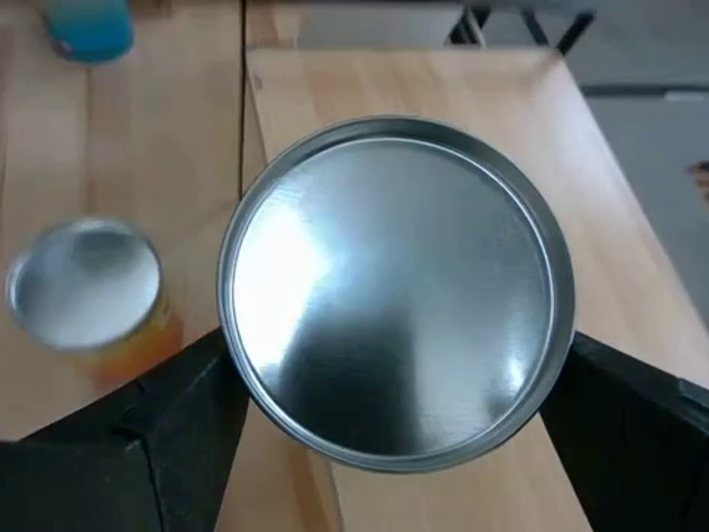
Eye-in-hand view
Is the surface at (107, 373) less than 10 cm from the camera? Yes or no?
No.
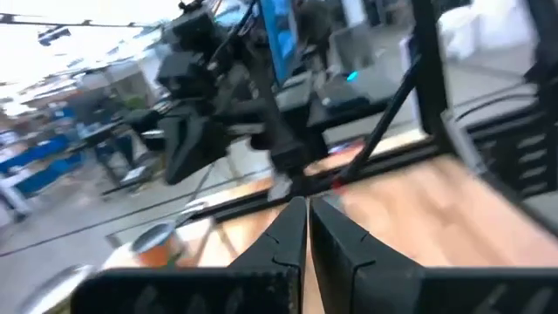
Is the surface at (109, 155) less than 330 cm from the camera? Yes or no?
No.
